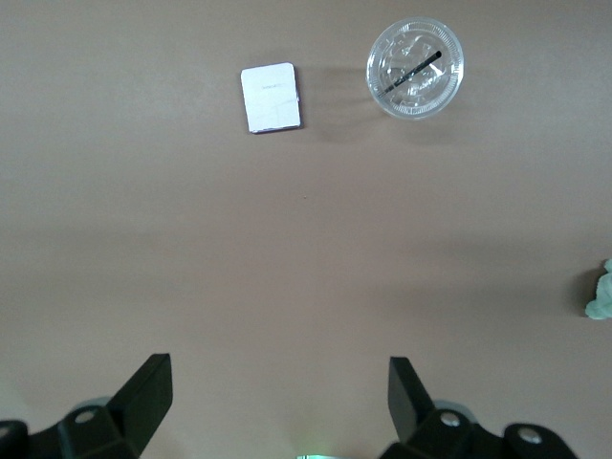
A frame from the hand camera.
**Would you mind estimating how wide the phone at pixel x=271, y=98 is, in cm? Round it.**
8 centimetres

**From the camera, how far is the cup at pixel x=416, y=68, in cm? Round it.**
37 centimetres

